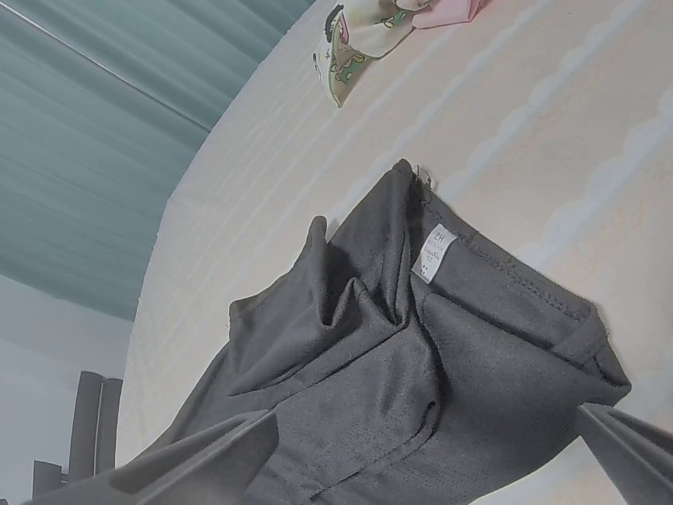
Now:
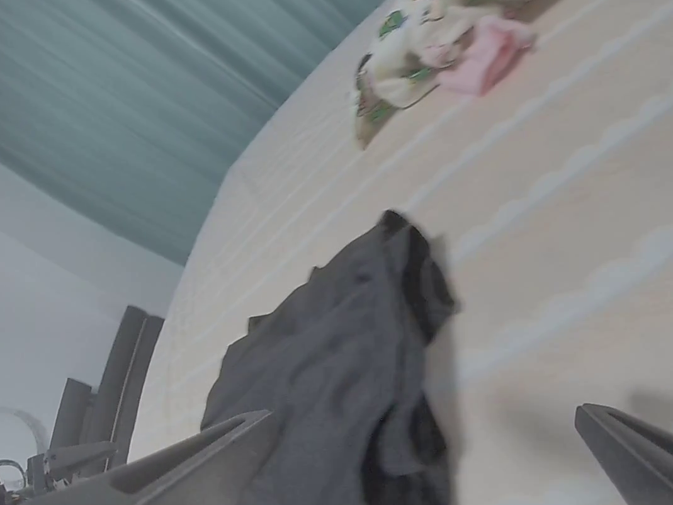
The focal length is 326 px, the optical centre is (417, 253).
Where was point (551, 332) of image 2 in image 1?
[652, 151]
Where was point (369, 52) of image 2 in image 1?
[339, 5]
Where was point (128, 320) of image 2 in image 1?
[85, 387]
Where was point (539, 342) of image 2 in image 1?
[645, 164]
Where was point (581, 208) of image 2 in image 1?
[622, 58]
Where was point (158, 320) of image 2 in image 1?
[116, 381]
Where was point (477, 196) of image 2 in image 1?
[504, 84]
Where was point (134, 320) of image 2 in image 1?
[91, 387]
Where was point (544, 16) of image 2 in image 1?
out of view
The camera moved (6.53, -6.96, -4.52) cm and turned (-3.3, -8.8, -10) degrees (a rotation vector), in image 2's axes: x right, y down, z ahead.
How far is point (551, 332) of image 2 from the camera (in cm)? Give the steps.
Same point in image 1: (652, 151)
Lens distortion: too large to triangulate
Depth by eye ~ 14.8 cm
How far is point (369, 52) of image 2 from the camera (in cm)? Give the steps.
Same point in image 1: (339, 5)
Lens distortion: too large to triangulate
Depth by eye ~ 34.6 cm
